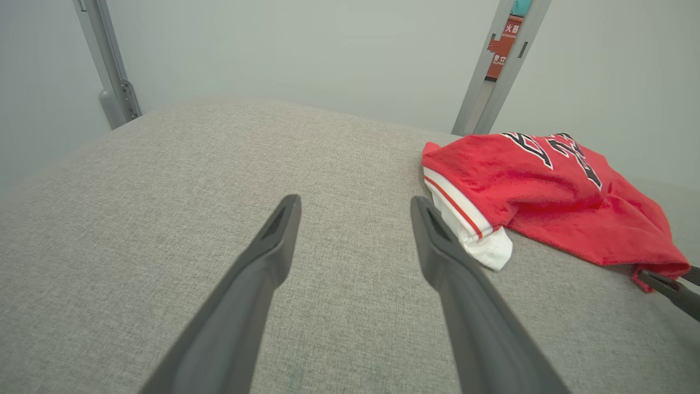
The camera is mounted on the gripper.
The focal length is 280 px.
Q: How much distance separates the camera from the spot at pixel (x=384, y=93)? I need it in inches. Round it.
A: Roughly 28 inches.
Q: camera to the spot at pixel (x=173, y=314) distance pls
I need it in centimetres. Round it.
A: Roughly 18 centimetres.
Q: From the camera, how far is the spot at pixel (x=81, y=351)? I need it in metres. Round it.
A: The depth is 0.15 metres.
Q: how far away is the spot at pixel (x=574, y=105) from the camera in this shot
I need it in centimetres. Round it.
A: I'd say 65 centimetres.
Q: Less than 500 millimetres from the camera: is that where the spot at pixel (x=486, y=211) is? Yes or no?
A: Yes
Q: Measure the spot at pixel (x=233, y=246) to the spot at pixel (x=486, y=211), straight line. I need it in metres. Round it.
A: approx 0.21 metres
